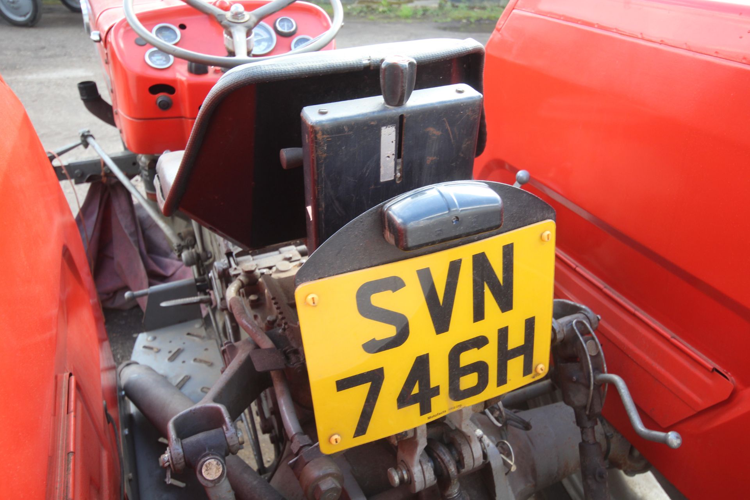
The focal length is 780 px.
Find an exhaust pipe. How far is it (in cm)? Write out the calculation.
Location: (96, 102)
Endpoints: (80, 82), (114, 126)
Size in the image = √((114 − 80)² + (126 − 82)²) = 56 px
Real size ≈ 13.1 cm
Depth = focal length × real size / size in the image = 780 × 13.1 / 56 = 182.5 cm
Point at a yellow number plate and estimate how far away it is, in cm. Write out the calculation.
Location: (427, 335)
Endpoints: (310, 387), (553, 272)
Size in the image = √((553 − 310)² + (387 − 272)²) = 269 px
Real size ≈ 29.2 cm
Depth = focal length × real size / size in the image = 780 × 29.2 / 269 = 84.7 cm
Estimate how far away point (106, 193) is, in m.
1.910
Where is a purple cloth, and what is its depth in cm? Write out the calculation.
Location: (124, 247)
Endpoints: (93, 182), (145, 309)
Size in the image = √((145 − 93)² + (309 − 182)²) = 137 px
Real size ≈ 33.4 cm
Depth = focal length × real size / size in the image = 780 × 33.4 / 137 = 190.2 cm
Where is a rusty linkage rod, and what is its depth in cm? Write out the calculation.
Location: (265, 344)
Endpoints: (234, 281), (303, 440)
Size in the image = √((303 − 234)² + (440 − 281)²) = 173 px
Real size ≈ 22.6 cm
Depth = focal length × real size / size in the image = 780 × 22.6 / 173 = 101.9 cm
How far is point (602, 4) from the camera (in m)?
1.053
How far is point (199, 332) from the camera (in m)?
1.627
